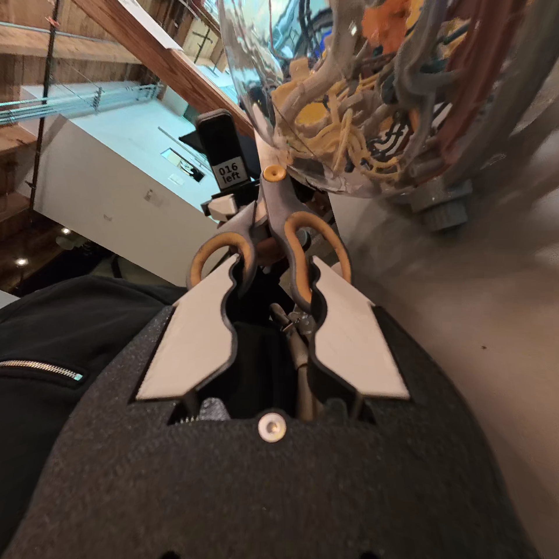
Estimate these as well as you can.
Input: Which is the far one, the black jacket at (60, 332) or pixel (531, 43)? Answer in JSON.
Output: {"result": "black jacket at (60, 332)"}
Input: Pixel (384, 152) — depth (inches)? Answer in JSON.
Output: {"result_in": 4.2}
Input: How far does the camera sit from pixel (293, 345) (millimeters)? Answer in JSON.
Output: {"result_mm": 297}
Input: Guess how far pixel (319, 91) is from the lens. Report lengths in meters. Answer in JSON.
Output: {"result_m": 0.099}
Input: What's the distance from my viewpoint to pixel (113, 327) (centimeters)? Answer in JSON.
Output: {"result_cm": 29.6}
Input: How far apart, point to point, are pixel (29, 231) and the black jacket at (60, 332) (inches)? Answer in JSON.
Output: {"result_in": 231.6}
